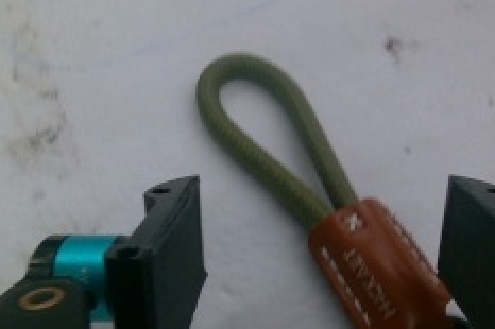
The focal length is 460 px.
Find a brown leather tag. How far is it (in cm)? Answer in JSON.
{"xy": [387, 285], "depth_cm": 10.8}
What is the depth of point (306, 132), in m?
0.136
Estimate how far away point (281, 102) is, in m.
0.145
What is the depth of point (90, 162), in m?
0.131
